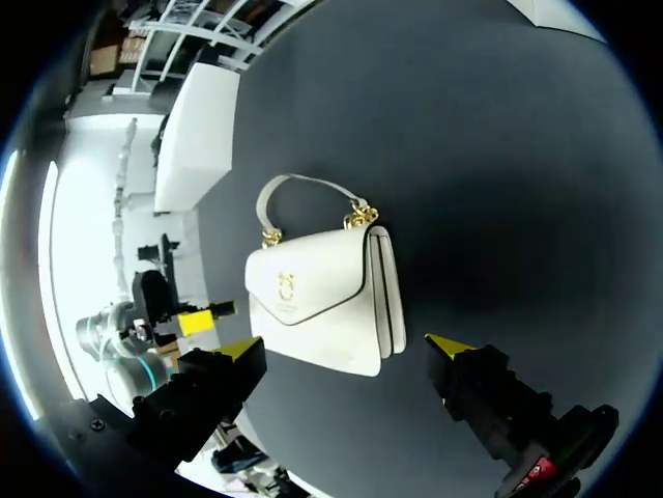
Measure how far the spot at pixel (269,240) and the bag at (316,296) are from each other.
around 13.9 centimeters
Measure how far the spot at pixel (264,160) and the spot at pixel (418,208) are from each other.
around 26.8 centimeters
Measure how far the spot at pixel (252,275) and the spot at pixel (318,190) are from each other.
around 14.1 centimeters
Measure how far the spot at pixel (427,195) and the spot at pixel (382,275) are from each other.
around 8.4 centimeters
